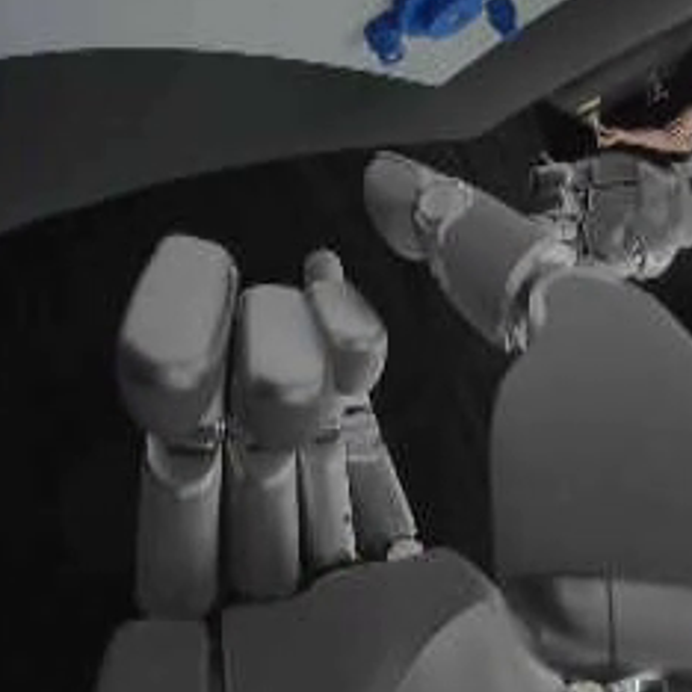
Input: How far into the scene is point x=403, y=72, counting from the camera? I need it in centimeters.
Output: Around 29.7 centimetres.
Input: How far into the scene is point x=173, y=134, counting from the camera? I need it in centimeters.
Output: Around 23.6 centimetres.
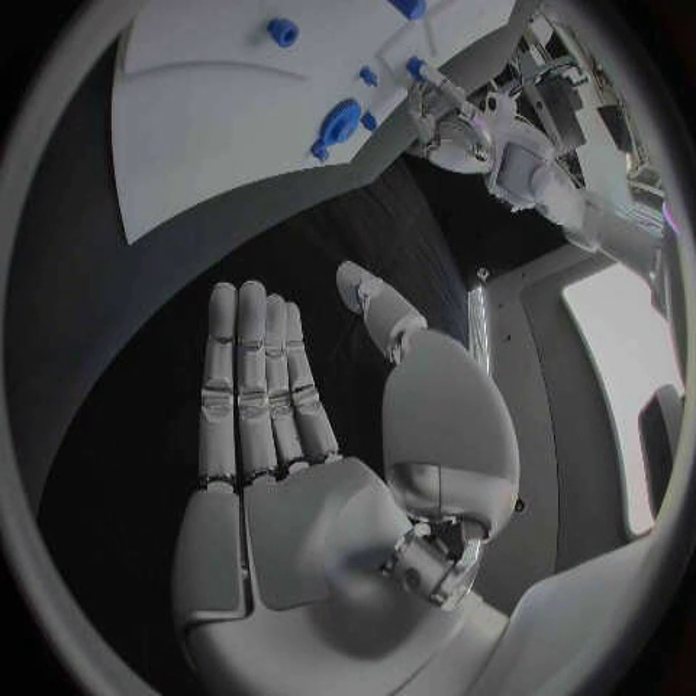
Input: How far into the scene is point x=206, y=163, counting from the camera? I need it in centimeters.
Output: Around 10.8 centimetres.
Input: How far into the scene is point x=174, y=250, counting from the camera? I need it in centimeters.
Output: Around 15.9 centimetres.
